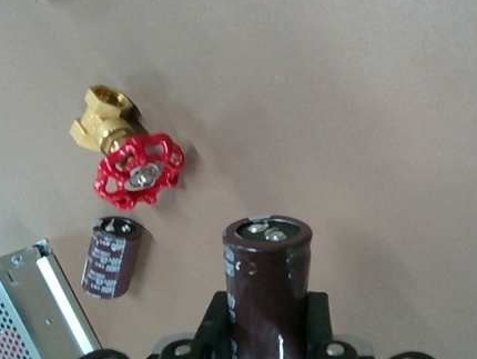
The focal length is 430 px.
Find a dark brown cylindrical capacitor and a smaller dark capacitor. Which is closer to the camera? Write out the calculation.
Dark brown cylindrical capacitor: at (267, 311), depth ≈ 13.8 cm
Smaller dark capacitor: at (112, 257), depth ≈ 26.7 cm
Compare the depths: 13.8 < 26.7
Closer: dark brown cylindrical capacitor
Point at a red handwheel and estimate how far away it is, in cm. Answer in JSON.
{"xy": [129, 153], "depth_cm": 22.6}
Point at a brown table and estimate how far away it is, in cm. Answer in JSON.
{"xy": [470, 120], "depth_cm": 20.3}
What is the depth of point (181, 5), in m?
0.247
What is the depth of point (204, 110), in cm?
25.3
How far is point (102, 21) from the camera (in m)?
0.269
